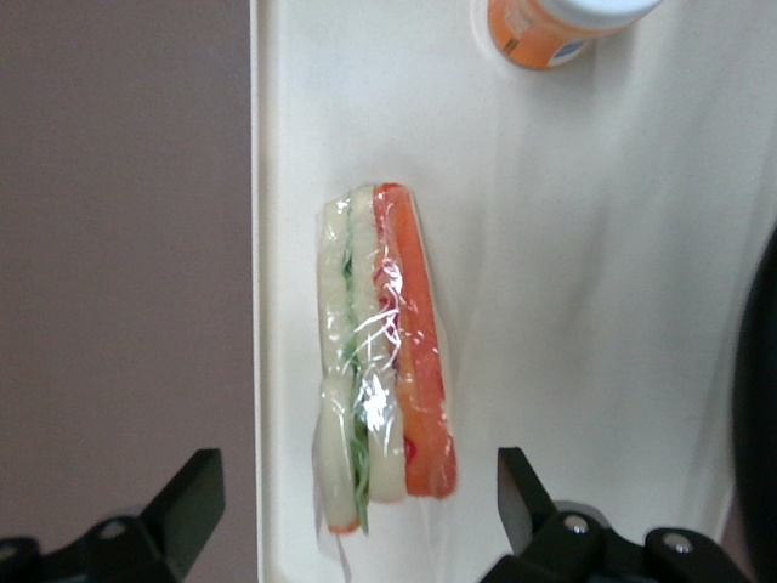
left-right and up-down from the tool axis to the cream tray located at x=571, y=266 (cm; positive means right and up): 10, 6
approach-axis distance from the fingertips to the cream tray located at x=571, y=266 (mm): 91
